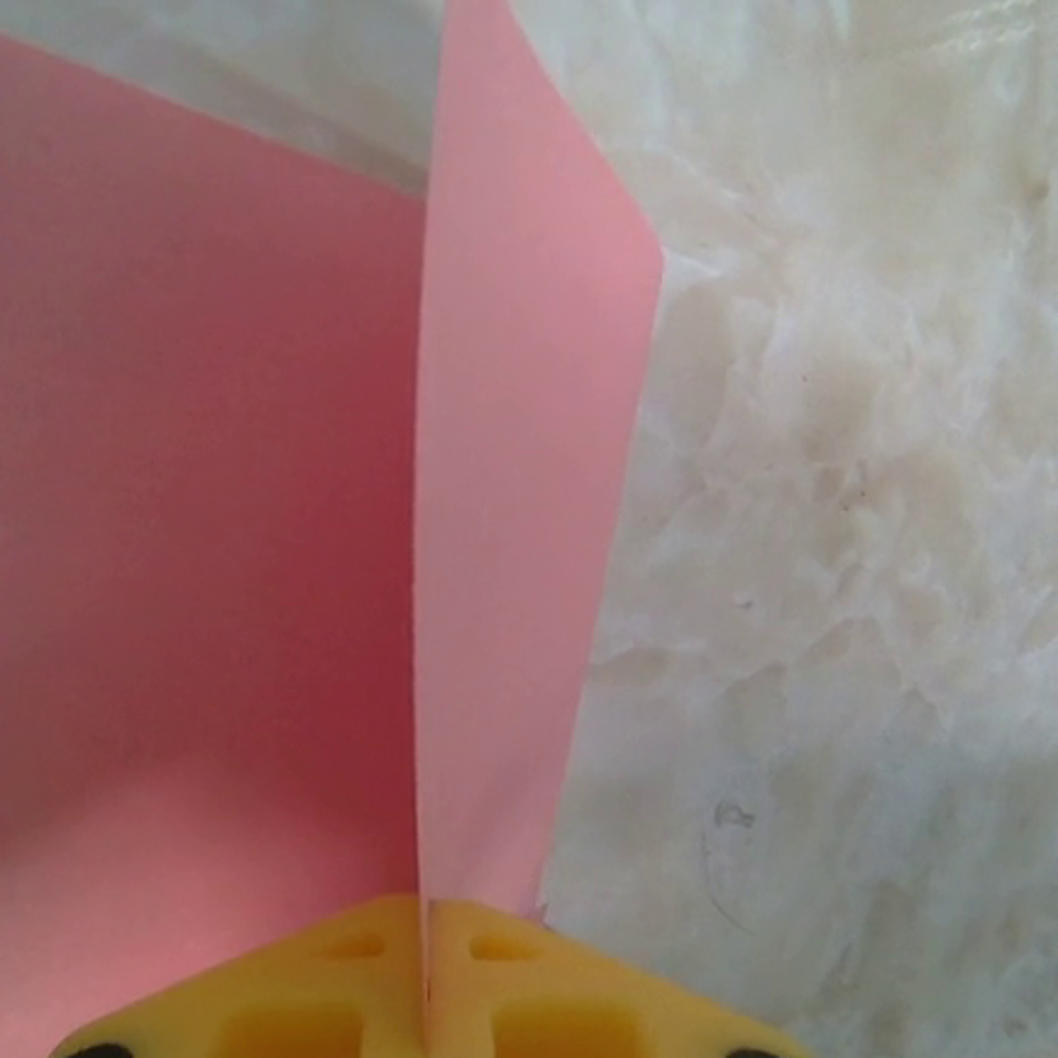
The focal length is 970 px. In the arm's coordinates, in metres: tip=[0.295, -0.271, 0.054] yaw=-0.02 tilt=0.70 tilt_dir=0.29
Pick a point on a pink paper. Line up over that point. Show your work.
Pink paper: pixel (543, 255)
Going straight down, the gripper lands at: (242, 801)
Error right in the picture ~ 0.050 m
Error up in the picture ~ 0.068 m
Picture right, in the arm's axes = (cos(yaw), sin(yaw)) = (cos(-0.02), sin(-0.02)) = (1.000, -0.020)
Picture up, in the arm's axes = (-sin(yaw), cos(yaw)) = (0.020, 1.000)
Move = error right * picture right + error up * picture up = 0.050 * (1.000, -0.020) + 0.068 * (0.020, 1.000) = (0.051, 0.067) m
Goal = tip + move = (0.295, -0.271) + (0.051, 0.067) = (0.346, -0.204) m
Length of the move = sqrt(0.051**2 + 0.067**2) = 0.084 m
Lined up to begin with (within 0.02 m)? 0.084 >= 0.02, so no
